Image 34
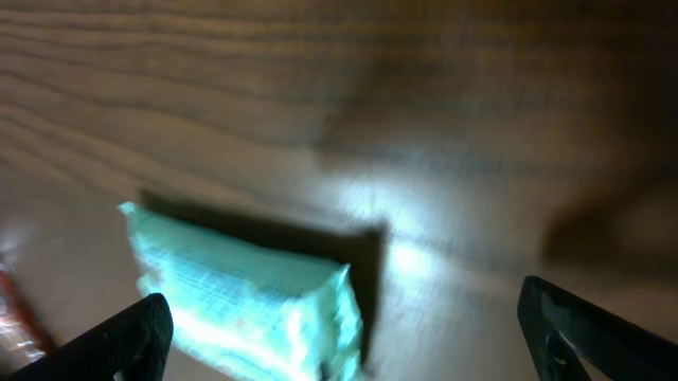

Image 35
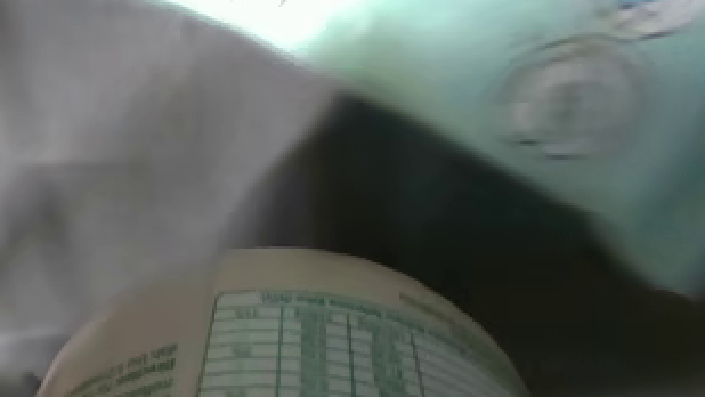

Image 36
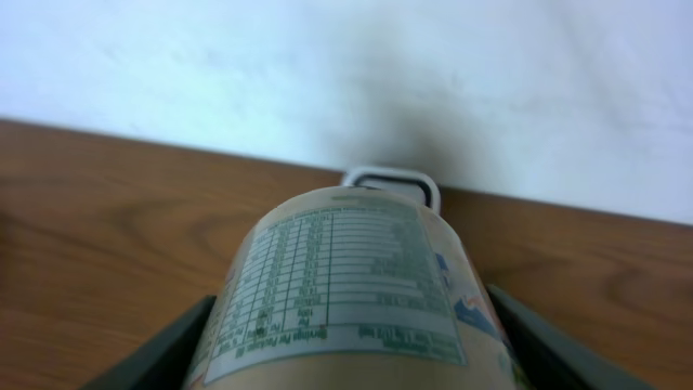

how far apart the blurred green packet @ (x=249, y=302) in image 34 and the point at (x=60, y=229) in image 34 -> 18.8 centimetres.
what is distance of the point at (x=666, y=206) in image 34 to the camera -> 9.1 centimetres.
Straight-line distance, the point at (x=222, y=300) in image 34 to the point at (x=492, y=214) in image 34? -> 10.4 centimetres.
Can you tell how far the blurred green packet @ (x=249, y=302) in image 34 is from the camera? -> 12.7 centimetres.
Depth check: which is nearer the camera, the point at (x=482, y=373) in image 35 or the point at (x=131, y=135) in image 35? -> The point at (x=482, y=373) in image 35.
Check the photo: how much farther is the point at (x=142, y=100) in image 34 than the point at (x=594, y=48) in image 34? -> 6.8 centimetres.
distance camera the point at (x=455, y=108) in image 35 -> 9.0 centimetres.
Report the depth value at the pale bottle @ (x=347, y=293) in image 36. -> 6.3 centimetres.
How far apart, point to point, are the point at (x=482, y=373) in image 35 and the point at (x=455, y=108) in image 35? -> 3.1 centimetres.
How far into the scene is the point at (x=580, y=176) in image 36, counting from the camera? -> 33.6 centimetres.
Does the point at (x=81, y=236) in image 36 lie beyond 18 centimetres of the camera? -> Yes.
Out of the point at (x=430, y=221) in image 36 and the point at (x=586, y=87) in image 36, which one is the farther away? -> The point at (x=586, y=87) in image 36.
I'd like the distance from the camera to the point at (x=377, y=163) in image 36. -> 38.1 centimetres.
